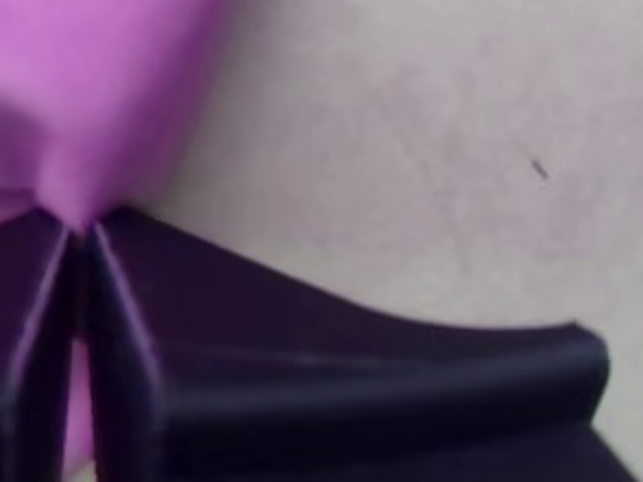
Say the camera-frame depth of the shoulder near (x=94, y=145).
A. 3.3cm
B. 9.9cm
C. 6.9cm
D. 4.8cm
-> B.
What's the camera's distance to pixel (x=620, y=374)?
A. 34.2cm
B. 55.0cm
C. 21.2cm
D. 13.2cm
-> D.
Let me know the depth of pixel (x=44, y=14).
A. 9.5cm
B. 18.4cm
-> A.
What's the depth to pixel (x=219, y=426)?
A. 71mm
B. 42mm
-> B.
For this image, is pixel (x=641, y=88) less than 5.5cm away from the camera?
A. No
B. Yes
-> A.
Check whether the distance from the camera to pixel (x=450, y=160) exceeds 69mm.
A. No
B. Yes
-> B.
